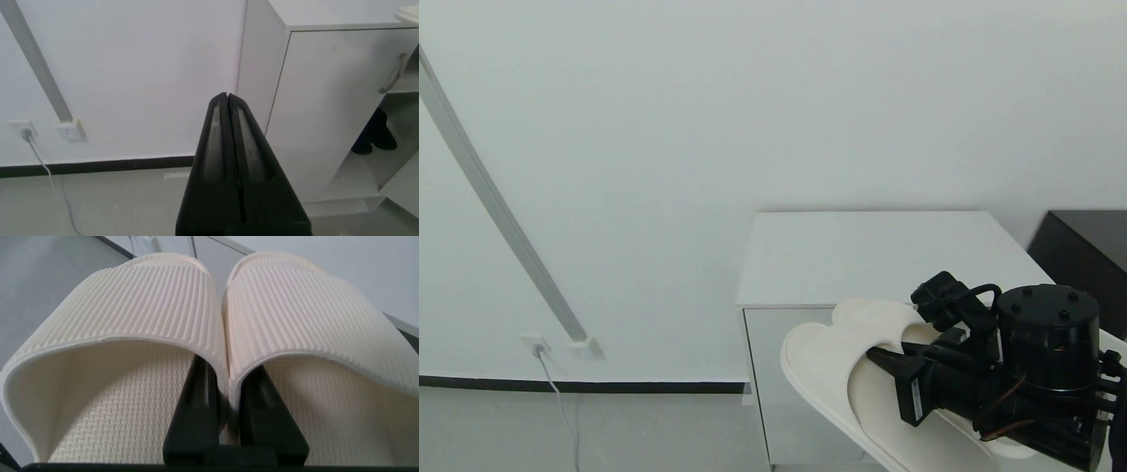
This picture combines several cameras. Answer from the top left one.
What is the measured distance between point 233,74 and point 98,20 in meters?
0.422

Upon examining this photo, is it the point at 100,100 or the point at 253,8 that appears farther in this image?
the point at 100,100

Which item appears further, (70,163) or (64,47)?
(70,163)

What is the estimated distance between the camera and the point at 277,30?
44.6 cm

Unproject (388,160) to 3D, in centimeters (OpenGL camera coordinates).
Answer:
(63.9, -15.0, -90.8)

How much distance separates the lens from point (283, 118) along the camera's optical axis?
54.4 cm

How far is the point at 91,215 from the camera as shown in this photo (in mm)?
1006

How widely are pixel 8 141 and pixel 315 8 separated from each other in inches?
43.65

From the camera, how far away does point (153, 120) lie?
93.5 cm

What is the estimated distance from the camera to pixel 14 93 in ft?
2.601

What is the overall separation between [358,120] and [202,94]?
47.1 centimetres

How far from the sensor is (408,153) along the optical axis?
818mm

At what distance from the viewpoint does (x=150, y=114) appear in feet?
2.988

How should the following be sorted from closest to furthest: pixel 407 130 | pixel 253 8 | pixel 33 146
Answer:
pixel 253 8
pixel 407 130
pixel 33 146

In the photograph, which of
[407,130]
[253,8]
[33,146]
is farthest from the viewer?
[33,146]

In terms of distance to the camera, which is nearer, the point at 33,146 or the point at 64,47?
the point at 64,47

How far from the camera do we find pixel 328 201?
3.436 ft

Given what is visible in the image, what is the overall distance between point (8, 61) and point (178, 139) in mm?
603

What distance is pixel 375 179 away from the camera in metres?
0.976

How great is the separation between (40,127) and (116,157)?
0.988 ft

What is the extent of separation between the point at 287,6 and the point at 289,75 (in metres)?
0.123

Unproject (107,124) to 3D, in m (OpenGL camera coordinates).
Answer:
(-0.377, -0.025, -0.926)

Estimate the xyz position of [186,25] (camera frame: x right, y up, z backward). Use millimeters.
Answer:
(-65, 255, -691)
